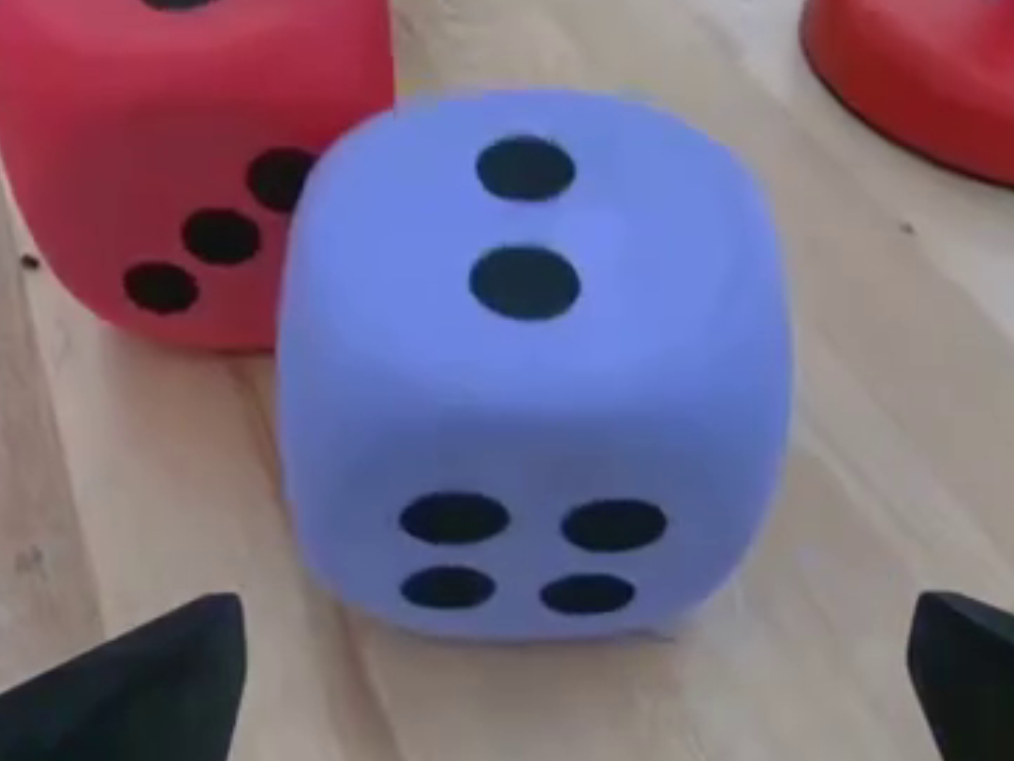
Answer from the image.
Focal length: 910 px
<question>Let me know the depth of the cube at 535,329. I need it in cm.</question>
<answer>13.2 cm</answer>
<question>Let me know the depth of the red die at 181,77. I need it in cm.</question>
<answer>16.7 cm</answer>
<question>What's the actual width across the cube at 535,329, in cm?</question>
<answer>8.0 cm</answer>
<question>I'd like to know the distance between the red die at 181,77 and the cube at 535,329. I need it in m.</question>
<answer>0.090 m</answer>
